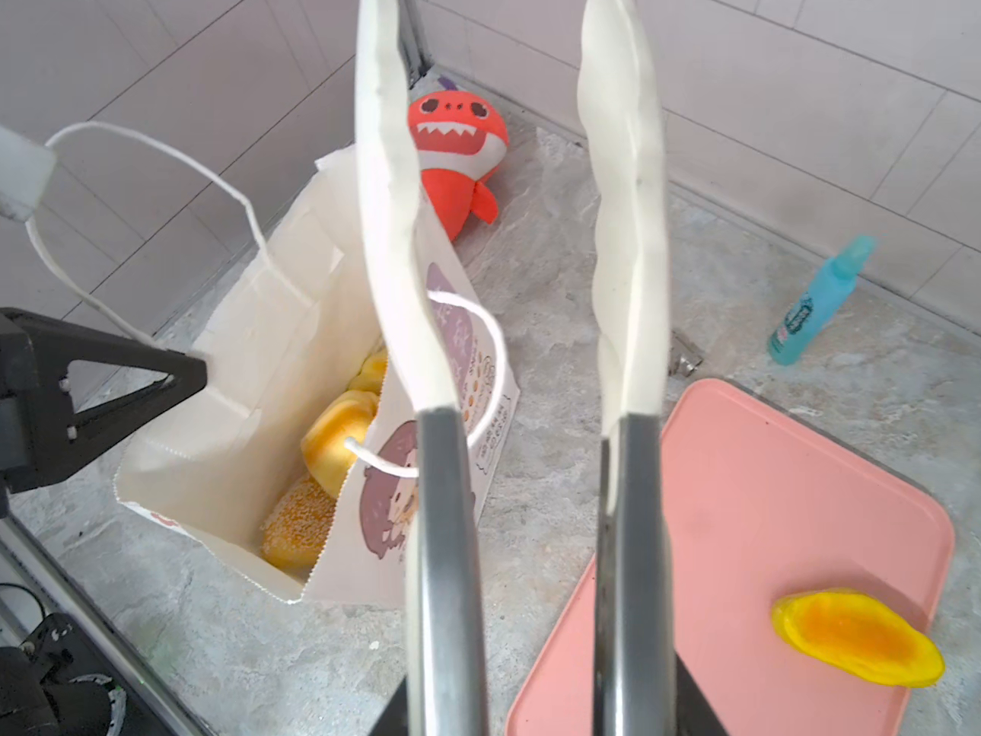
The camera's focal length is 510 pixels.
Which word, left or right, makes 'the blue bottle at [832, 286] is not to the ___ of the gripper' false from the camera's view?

Right

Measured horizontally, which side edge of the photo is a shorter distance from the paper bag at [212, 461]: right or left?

Left

